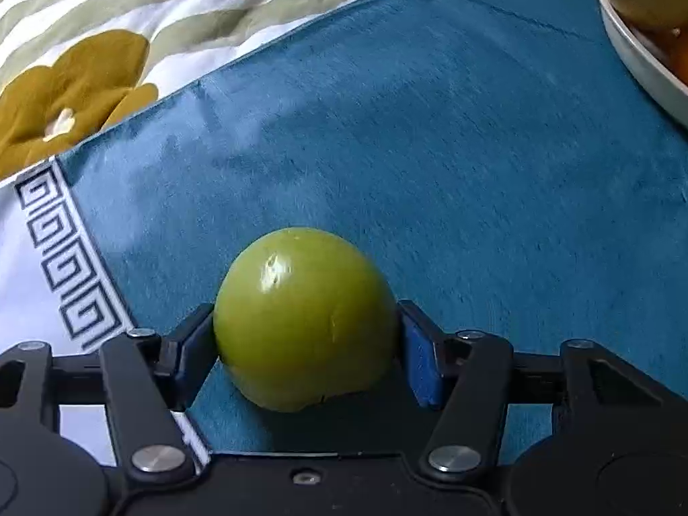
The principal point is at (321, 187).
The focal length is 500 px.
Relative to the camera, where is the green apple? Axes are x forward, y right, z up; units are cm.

(12.0, 0.0, -2.9)

